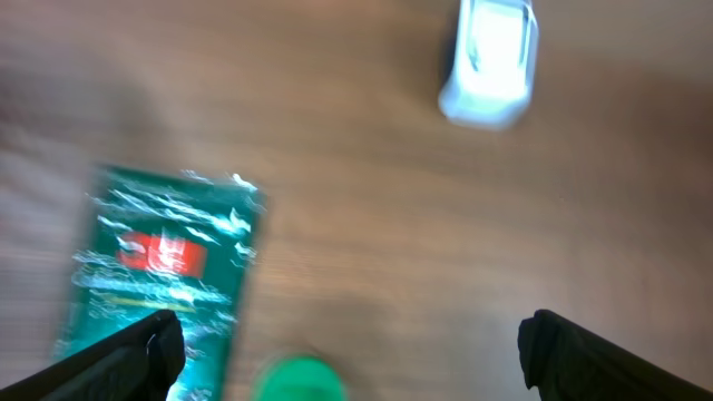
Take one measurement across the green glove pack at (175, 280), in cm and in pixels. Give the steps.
Real size: about 14.8 cm
Endpoints: (75, 256), (239, 296)
Apparent size = sqrt((239 - 75)^2 + (296 - 256)^2) = 169 px
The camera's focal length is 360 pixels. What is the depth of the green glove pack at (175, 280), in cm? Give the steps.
Distance = focal length * real size / apparent size = 360 * 14.8 / 169 = 31.5 cm
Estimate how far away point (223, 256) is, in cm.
33.3
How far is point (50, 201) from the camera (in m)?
0.328
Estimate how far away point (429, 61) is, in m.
0.466
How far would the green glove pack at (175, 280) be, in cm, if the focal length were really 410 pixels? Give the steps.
Distance = focal length * real size / apparent size = 410 * 14.8 / 169 = 35.9 cm
